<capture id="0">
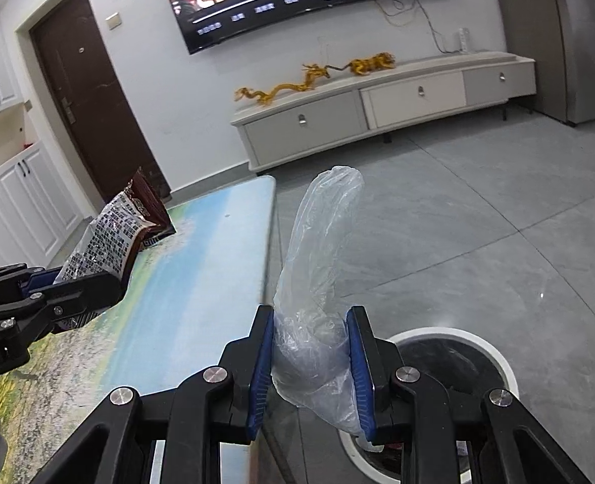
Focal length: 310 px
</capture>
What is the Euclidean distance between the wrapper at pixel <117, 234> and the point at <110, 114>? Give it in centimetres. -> around 265 centimetres
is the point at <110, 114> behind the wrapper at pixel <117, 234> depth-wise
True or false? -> true
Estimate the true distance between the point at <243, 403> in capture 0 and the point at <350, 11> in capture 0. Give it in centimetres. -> around 184 centimetres
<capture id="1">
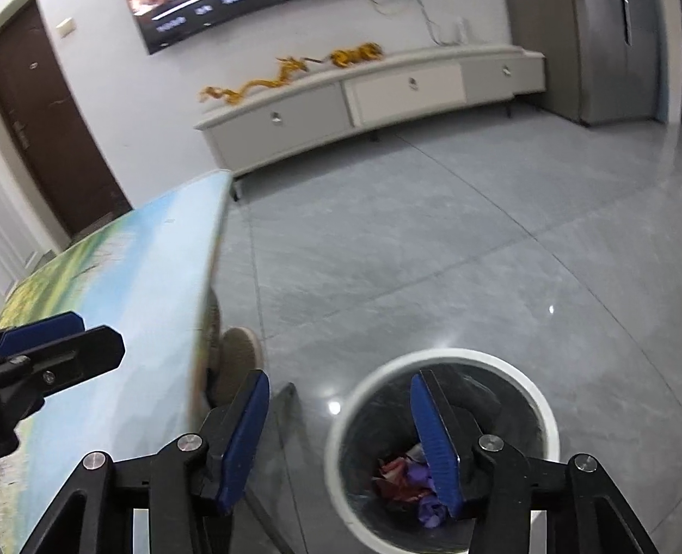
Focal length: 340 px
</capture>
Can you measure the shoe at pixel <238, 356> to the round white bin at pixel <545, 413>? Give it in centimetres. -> around 54 centimetres
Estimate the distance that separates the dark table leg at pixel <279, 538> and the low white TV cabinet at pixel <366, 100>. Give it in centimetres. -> around 153 centimetres
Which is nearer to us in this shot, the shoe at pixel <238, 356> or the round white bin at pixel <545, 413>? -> the round white bin
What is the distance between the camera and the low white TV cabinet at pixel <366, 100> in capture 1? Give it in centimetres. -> around 135 centimetres
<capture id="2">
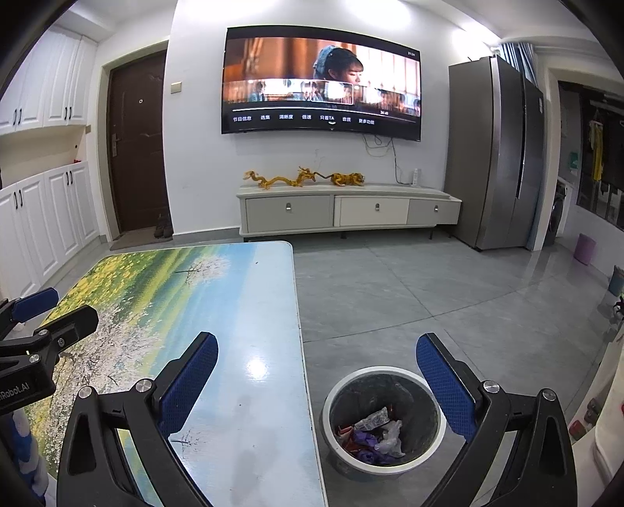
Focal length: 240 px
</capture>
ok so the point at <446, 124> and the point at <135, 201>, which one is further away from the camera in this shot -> the point at <135, 201>
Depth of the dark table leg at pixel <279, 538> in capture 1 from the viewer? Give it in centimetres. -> around 38 centimetres
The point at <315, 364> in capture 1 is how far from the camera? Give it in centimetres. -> around 73 centimetres
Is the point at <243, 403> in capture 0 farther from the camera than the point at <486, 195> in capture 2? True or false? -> false
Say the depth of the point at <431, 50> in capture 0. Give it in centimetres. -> around 149 centimetres
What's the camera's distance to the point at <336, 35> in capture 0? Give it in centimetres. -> around 143 centimetres
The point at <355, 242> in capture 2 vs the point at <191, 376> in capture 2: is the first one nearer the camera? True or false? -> false
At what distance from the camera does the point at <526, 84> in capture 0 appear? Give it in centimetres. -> around 133 centimetres
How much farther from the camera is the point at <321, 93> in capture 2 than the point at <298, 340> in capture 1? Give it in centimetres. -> 59 centimetres
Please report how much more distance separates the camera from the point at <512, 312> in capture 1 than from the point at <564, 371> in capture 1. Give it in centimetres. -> around 14 centimetres
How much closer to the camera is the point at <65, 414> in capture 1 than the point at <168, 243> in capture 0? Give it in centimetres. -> 29 centimetres
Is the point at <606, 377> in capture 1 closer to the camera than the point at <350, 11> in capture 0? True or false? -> true
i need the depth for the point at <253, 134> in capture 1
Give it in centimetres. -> around 131 centimetres
